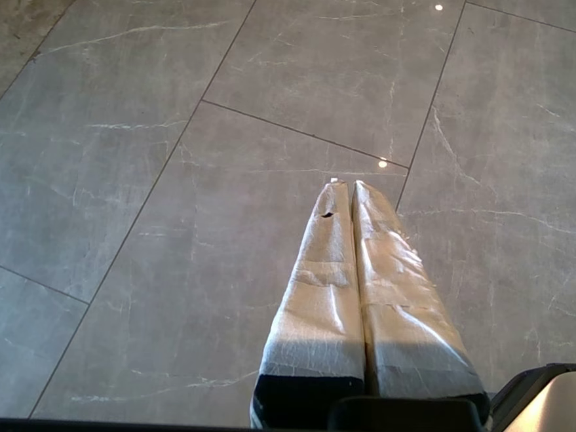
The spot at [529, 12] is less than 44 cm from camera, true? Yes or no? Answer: No.
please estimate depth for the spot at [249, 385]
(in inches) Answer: The camera is 25.2 in from the spot at [249, 385].
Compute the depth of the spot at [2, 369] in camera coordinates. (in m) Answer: That's 0.677 m.
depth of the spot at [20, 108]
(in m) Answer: Depth: 0.843 m.
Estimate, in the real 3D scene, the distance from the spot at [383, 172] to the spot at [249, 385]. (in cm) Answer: 41.6 cm or so.
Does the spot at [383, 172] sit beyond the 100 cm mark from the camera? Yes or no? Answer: No.
